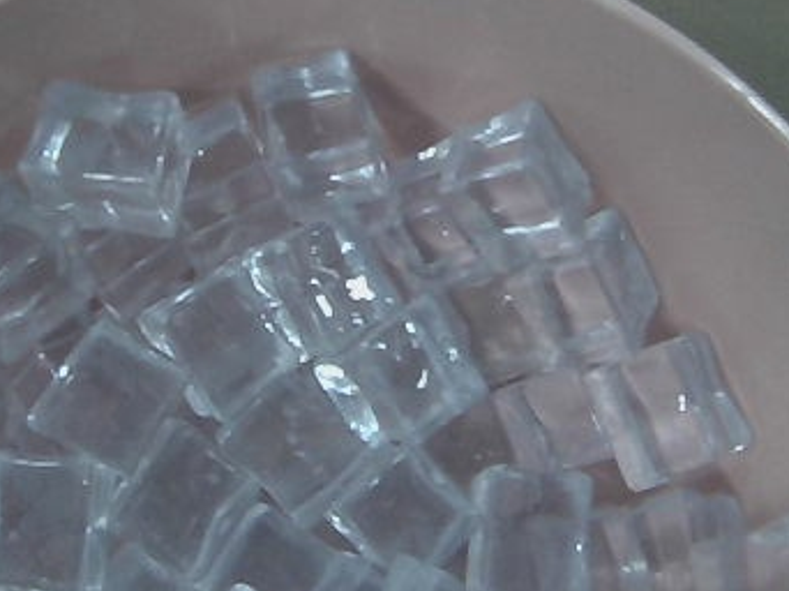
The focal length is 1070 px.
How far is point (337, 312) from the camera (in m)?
0.205
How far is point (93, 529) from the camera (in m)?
0.183
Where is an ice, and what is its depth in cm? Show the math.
Pixel: (104, 162)
Endpoints: (29, 146), (186, 167)
Size in the image = √((186 - 29)² + (167 - 146)²) = 158 px
Real size ≈ 2.7 cm
Depth = focal length · real size / size in the image = 1070 · 2.7 / 158 = 18.3 cm
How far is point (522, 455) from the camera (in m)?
0.209
